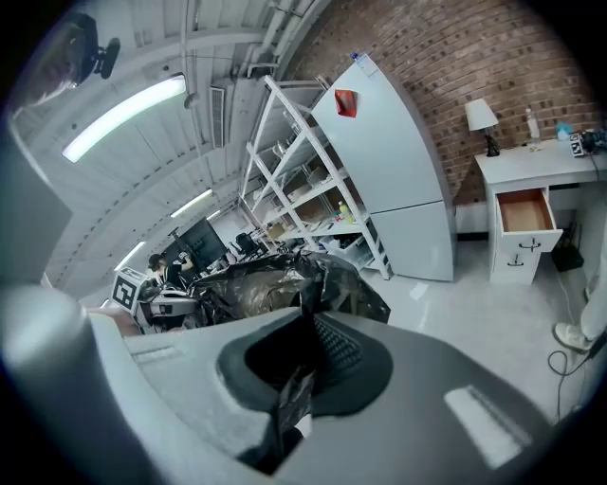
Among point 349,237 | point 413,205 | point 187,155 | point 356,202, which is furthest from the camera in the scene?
point 187,155

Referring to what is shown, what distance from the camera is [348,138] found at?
2.518ft

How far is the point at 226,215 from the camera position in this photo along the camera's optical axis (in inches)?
209.67

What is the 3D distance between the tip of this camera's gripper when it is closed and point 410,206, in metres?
0.942

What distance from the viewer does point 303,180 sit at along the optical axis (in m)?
2.255

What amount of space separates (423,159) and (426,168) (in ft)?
0.152

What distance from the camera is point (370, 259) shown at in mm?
1362

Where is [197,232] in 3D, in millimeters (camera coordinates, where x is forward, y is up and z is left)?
(2044, 102, 1801)

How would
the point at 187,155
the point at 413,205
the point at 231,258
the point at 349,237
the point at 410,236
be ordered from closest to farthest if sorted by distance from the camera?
the point at 413,205, the point at 410,236, the point at 349,237, the point at 187,155, the point at 231,258

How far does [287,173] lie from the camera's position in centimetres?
199.4

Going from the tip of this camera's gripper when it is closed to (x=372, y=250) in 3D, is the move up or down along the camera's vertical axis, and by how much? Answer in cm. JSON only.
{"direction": "down", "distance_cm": 4.9}

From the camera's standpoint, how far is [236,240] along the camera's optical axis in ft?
16.870

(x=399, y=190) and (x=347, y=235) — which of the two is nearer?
(x=399, y=190)

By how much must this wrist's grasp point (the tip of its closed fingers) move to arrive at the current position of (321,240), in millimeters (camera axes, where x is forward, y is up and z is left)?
(1666, 35, -199)

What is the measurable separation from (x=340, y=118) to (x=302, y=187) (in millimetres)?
1315

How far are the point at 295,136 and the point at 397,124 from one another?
1.624m

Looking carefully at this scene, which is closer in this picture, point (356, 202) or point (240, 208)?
point (356, 202)

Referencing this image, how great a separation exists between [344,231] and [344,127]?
84.1cm

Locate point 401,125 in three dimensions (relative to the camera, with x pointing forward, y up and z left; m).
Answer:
(0.516, 0.556, -0.466)

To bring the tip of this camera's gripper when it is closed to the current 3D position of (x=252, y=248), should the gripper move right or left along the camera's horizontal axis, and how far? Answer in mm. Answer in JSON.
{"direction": "left", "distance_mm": 1922}

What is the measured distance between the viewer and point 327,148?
157.5 cm

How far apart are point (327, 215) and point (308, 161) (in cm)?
83.1

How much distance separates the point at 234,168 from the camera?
3808 mm

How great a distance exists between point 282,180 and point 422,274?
1.883m

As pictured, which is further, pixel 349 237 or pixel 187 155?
pixel 187 155

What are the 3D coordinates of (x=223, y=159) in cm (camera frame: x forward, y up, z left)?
(298.4, 195.2, 204.9)

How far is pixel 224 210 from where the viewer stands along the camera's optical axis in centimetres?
524.4
